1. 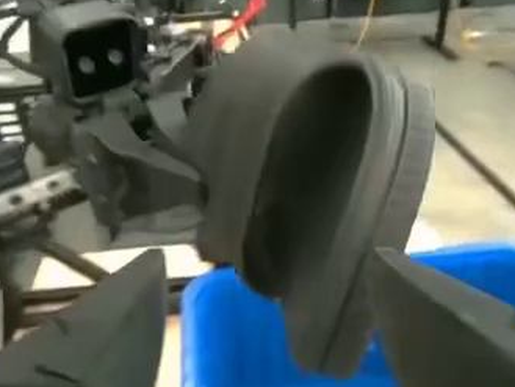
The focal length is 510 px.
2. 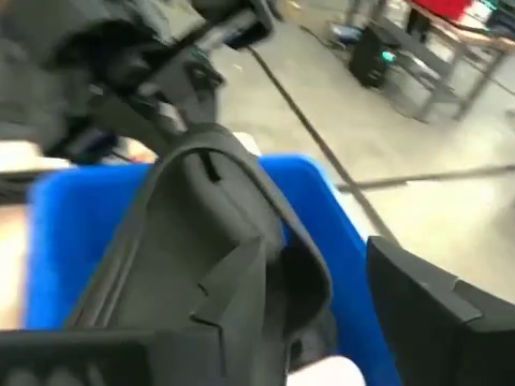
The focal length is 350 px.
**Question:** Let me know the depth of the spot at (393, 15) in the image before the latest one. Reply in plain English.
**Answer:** Relative to the camera, the spot at (393, 15) in the image before the latest one sits at a depth of 5.13 m.

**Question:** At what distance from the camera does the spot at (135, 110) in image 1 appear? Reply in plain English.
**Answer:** The camera sees the spot at (135, 110) in image 1 at a depth of 0.30 m.

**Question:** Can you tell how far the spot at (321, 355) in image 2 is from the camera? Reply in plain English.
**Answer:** The range from the camera to the spot at (321, 355) in image 2 is 0.49 m.

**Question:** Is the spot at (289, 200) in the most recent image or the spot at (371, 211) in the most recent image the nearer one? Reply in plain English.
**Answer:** Checking the spot at (289, 200) in the most recent image against the spot at (371, 211) in the most recent image, the one with less depth is the spot at (289, 200) in the most recent image.

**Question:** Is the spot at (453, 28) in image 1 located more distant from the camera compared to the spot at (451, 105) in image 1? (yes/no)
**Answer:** yes

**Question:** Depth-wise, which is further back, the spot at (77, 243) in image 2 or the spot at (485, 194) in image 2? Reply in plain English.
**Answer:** Ranking the spot at (77, 243) in image 2 and the spot at (485, 194) in image 2 by depth, the farther comes out as the spot at (485, 194) in image 2.

